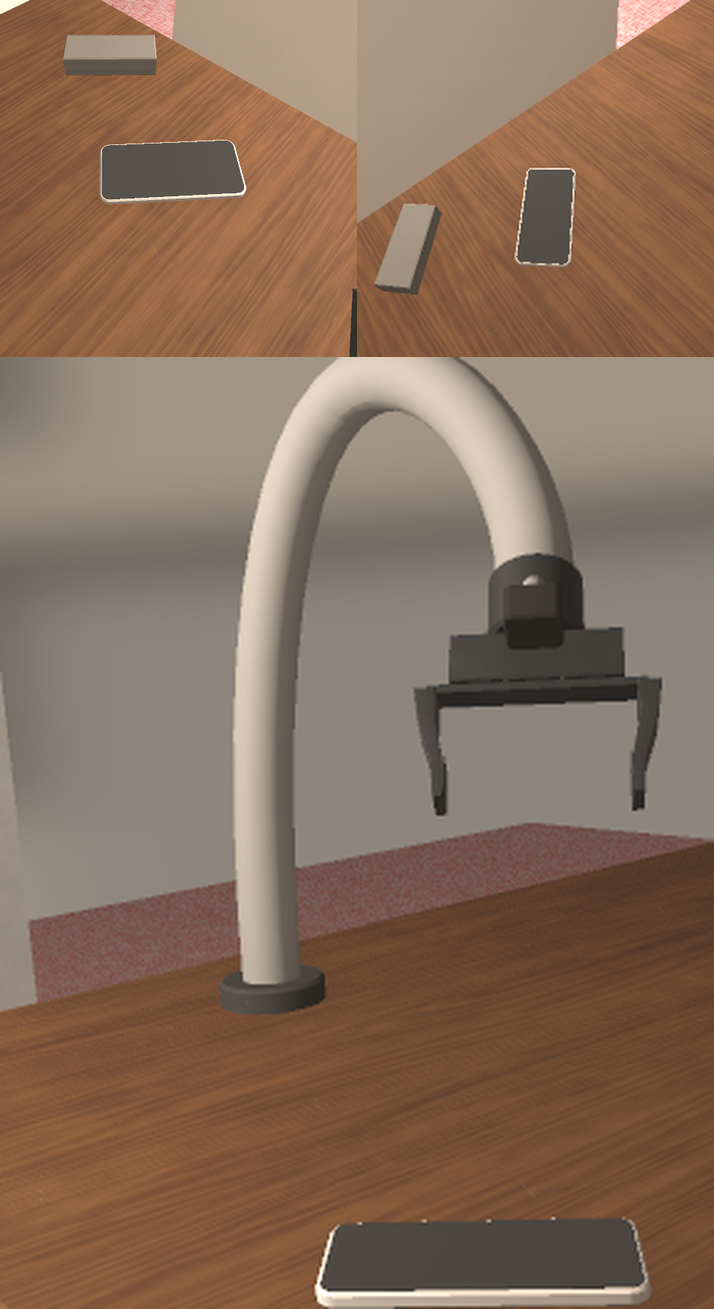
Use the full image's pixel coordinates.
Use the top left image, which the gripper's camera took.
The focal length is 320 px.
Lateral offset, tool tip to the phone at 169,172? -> right: 2.7cm
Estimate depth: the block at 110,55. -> 41.1cm
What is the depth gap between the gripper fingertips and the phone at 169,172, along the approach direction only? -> 25.8cm
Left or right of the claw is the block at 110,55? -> left
